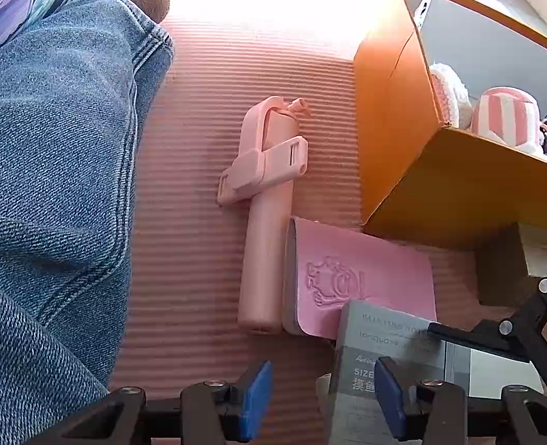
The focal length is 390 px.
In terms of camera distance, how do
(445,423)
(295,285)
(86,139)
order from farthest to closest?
(295,285), (86,139), (445,423)

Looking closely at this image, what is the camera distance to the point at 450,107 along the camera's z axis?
0.820 ft

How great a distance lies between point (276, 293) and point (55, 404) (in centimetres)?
14.2

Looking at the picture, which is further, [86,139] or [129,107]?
[129,107]

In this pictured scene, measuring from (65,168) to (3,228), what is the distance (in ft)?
0.152

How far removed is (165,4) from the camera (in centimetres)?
36.1

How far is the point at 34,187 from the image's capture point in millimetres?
143

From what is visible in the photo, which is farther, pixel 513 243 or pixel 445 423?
pixel 513 243

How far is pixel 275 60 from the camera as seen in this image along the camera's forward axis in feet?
1.225

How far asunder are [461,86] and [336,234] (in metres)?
0.167

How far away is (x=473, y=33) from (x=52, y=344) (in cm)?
41.8

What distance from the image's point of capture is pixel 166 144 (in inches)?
11.88

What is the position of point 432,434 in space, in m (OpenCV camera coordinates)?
(0.033, 0.044, 0.068)

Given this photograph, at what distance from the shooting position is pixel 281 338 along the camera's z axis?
23.8 centimetres

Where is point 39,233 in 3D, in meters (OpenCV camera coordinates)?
(-0.096, 0.001, 0.138)

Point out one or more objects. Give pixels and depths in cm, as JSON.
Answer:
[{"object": "striped pink-and-white plush", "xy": [507, 114], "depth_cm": 24.6}, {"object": "orange box", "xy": [479, 186], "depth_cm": 22.0}, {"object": "grey notebook", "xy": [376, 343], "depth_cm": 19.5}, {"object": "pink selfie stick", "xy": [264, 218], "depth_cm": 25.3}, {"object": "pink notebook", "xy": [365, 275], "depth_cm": 23.3}, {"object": "small brown block", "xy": [532, 260], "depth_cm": 23.3}]

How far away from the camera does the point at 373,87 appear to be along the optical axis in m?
0.310

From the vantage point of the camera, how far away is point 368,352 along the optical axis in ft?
0.628
